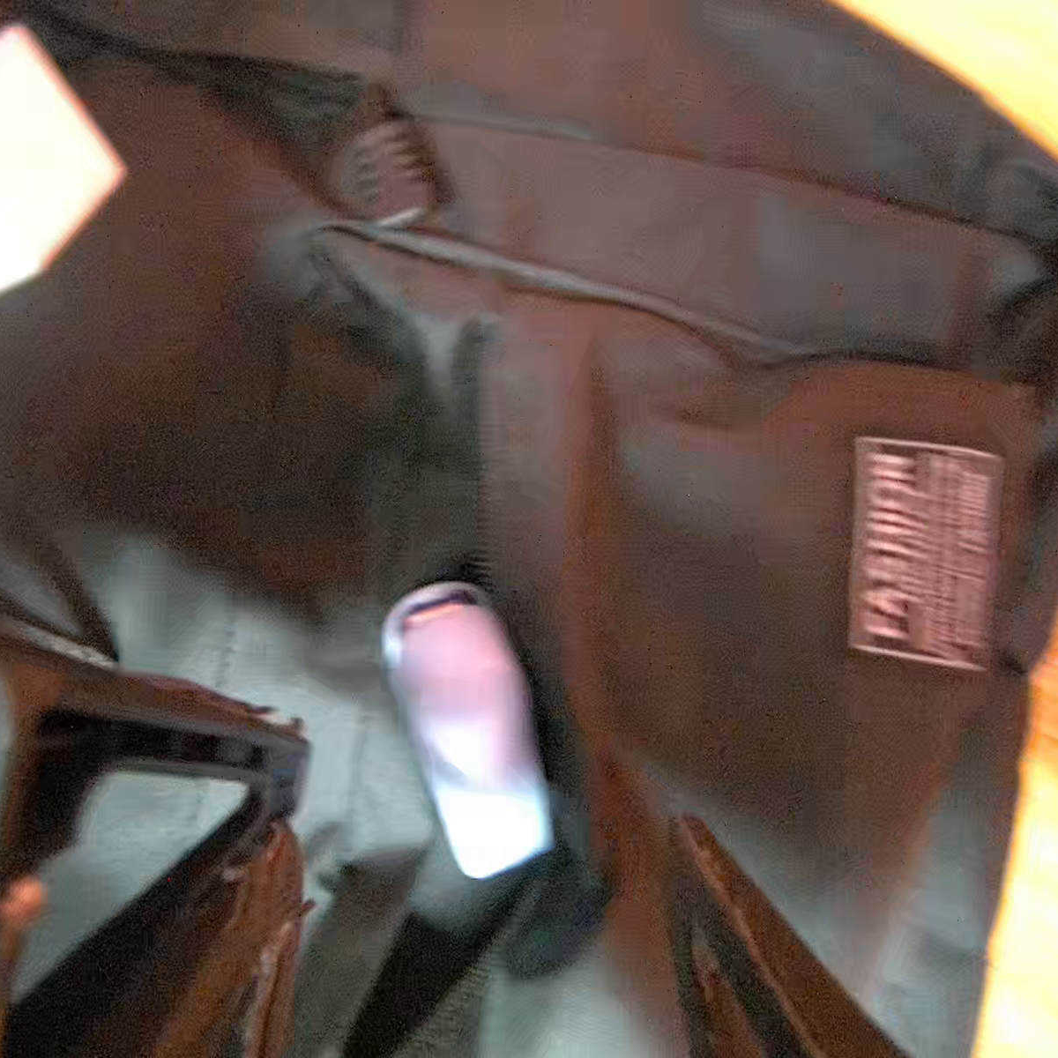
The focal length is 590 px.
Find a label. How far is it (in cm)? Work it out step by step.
Pixel: (926, 490)
Edge pixels: (917, 660), (929, 443)
Span in pixels = sqrt((929 - 917)^2 + (660 - 443)^2) = 217 px
Real span: about 4.5 cm
Depth = focal length * real span / span in pixels = 590 * 4.5 / 217 = 12.2 cm
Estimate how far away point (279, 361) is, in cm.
15.0
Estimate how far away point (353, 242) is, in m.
0.140
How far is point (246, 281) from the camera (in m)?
0.146
